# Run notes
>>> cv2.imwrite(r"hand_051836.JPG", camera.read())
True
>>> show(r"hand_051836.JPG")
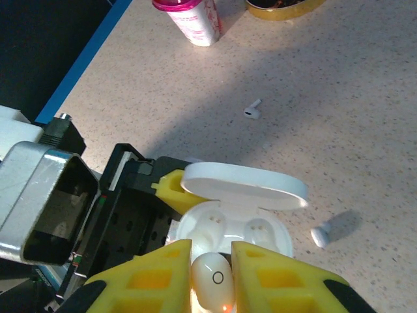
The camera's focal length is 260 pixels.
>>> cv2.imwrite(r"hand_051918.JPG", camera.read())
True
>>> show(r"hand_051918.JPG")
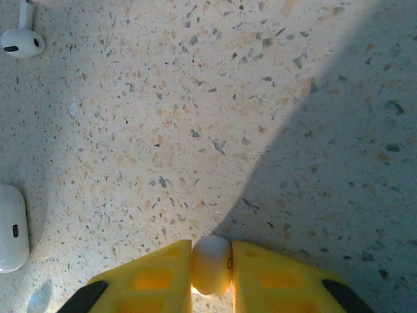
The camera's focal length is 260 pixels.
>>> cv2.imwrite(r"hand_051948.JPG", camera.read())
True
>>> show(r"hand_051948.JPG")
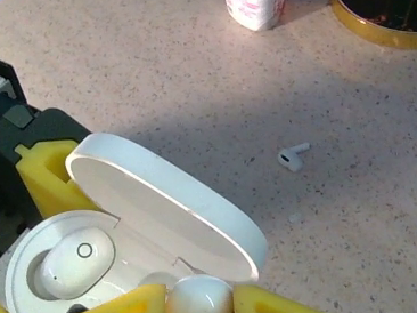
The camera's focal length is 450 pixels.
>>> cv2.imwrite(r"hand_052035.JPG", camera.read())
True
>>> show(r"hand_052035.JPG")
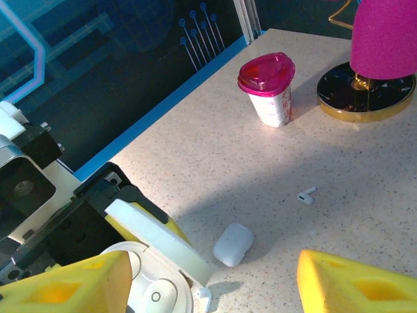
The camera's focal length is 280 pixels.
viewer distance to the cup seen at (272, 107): 19 inches
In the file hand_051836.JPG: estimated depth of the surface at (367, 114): 12 inches
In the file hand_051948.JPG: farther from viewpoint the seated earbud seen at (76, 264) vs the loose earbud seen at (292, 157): the loose earbud
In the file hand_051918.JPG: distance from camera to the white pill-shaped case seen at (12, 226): 6 inches
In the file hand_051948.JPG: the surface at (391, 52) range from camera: 18 inches
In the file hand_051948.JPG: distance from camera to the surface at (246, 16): 18 inches
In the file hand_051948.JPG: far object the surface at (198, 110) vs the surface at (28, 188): the surface at (198, 110)
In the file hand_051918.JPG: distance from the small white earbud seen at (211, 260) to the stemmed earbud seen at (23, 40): 6 inches
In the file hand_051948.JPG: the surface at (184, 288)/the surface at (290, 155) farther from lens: the surface at (290, 155)
